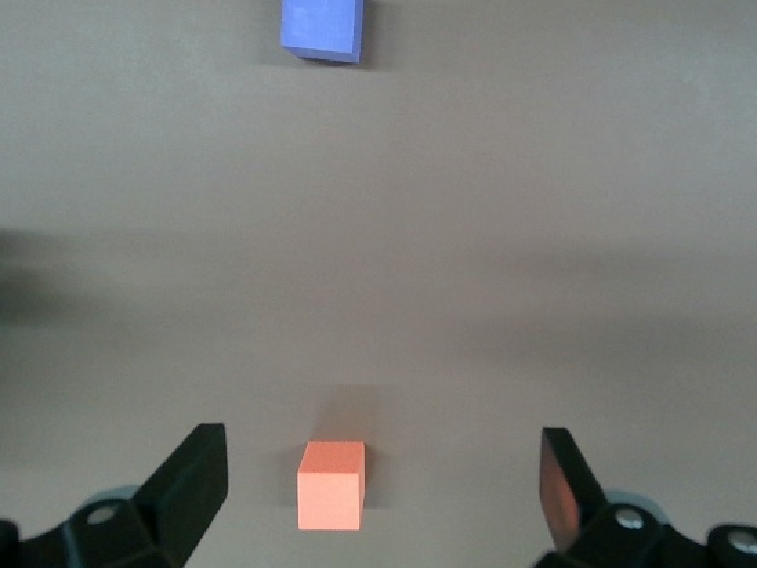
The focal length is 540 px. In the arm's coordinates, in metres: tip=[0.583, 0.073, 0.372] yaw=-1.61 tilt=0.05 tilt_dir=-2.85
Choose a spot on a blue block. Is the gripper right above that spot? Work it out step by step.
Blue block: pixel (323, 4)
Where the gripper would land: (402, 240)
Error right in the image ≈ -0.060 m
Error up in the image ≈ 0.207 m
Image right, in the arm's axes = (cos(yaw), sin(yaw)) = (cos(-1.61), sin(-1.61)) = (-0.039, -0.999)
Image up, in the arm's axes = (-sin(yaw), cos(yaw)) = (0.999, -0.039)
Move = error right · image right + error up · image up = -0.060 · (-0.039, -0.999) + 0.207 · (0.999, -0.039) = (0.209, 0.052) m
New position = tip + move = (0.583, 0.073) + (0.209, 0.052) = (0.792, 0.125) m
Distance to move = √(0.209² + 0.052²) = 0.215 m
Lined up (within 0.02 m)? 0.215 ≥ 0.02, so no
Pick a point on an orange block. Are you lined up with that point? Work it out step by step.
Orange block: pixel (332, 465)
Where the gripper would land: (402, 240)
Error right in the image ≈ -0.074 m
Error up in the image ≈ -0.221 m
Image right, in the arm's axes = (cos(yaw), sin(yaw)) = (cos(-1.61), sin(-1.61)) = (-0.039, -0.999)
Image up, in the arm's axes = (-sin(yaw), cos(yaw)) = (0.999, -0.039)
Move = error right · image right + error up · image up = -0.074 · (-0.039, -0.999) + (-0.221) · (0.999, -0.039) = (-0.218, 0.083) m
New position = tip + move = (0.583, 0.073) + (-0.218, 0.083) = (0.365, 0.156) m
Distance to move = √((-0.218)² + 0.083²) = 0.233 m
Lined up (within 0.02 m)? 0.233 ≥ 0.02, so no
